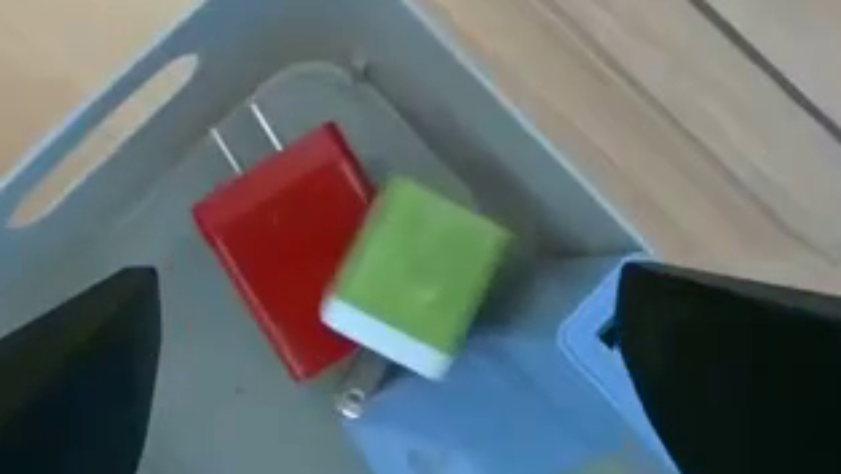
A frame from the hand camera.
**Question:** Two claims: the red charger at pixel [282, 245] is to the left of the green block at pixel [416, 274], or the red charger at pixel [282, 245] is to the right of the green block at pixel [416, 274], from the camera's view. Which direction appears in the false claim: left or right?
**Answer:** right

**Question:** Seen from the camera, in which direction would pushing the green block at pixel [416, 274] sideways never bring it nearer to the red charger at pixel [282, 245]: left or right?
**Answer:** right

**Question:** If you stood beside the camera facing the same way as the lens, which side is the grey tray at pixel [41, 218] on, left or right?
**Answer:** left

